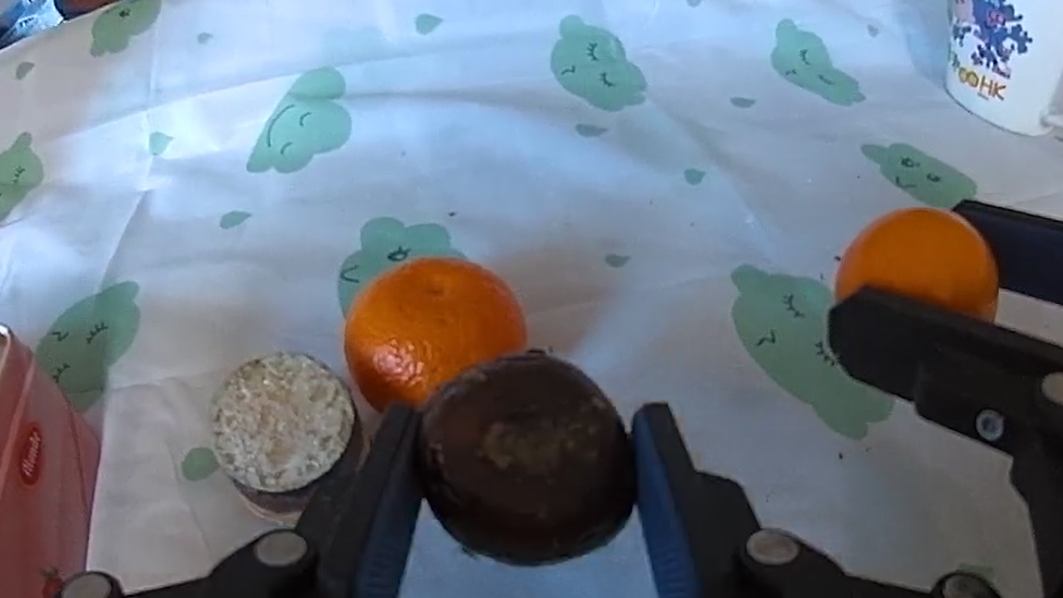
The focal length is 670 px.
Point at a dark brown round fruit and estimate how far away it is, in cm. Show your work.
Position in the image: (528, 468)
Edge pixels: (428, 502), (623, 422)
Span in the image = sqrt((623 - 428)**2 + (502 - 422)**2) = 211 px
Actual span ~ 3.5 cm
Distance = focal length * actual span / span in the image = 670 * 3.5 / 211 = 11.1 cm
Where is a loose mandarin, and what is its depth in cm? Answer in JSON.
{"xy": [434, 330], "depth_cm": 15.5}
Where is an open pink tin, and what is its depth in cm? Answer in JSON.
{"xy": [1, 489], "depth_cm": 11.1}
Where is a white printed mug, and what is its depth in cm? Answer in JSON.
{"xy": [1031, 44], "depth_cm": 25.2}
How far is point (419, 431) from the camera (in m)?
0.11
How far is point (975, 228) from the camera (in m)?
0.12
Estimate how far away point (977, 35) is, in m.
0.28
